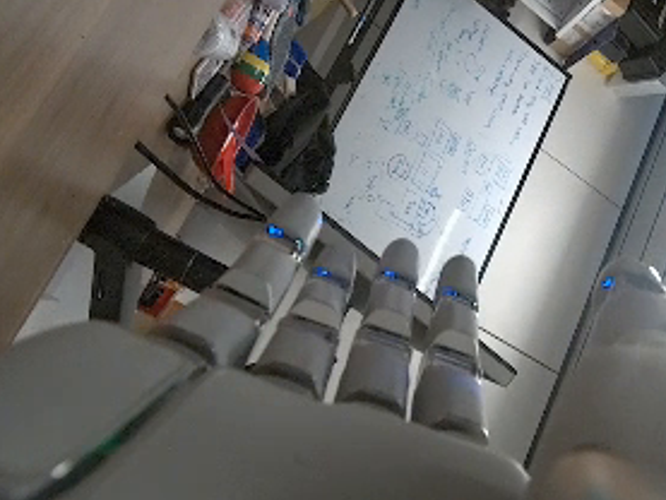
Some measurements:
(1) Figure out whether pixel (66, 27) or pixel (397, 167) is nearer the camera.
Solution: Looks like pixel (66, 27).
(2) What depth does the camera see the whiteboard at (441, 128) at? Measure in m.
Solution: 2.03 m or so.
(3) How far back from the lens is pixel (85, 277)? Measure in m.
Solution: The depth is 0.62 m.
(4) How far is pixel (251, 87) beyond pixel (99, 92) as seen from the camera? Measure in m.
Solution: Pixel (251, 87) sits 0.52 m further back.
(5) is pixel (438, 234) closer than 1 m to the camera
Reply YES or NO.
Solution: NO
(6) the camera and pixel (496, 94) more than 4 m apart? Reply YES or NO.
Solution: NO
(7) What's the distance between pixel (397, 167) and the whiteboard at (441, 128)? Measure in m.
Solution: My estimate is 0.22 m.
